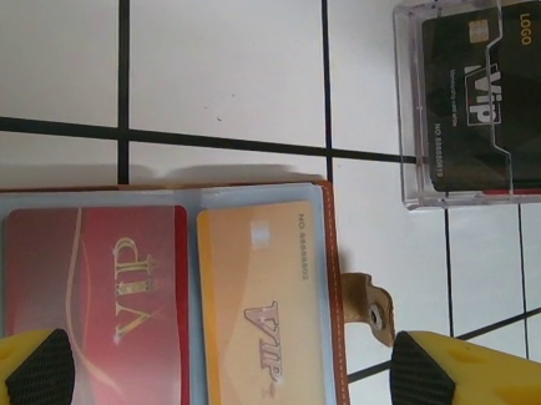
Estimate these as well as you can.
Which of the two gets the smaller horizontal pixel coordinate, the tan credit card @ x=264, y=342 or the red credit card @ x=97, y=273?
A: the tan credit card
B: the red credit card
B
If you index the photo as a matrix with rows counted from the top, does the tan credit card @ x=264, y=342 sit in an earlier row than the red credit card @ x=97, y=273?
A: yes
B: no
B
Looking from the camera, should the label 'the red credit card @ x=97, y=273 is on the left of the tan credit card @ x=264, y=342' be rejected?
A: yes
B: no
B
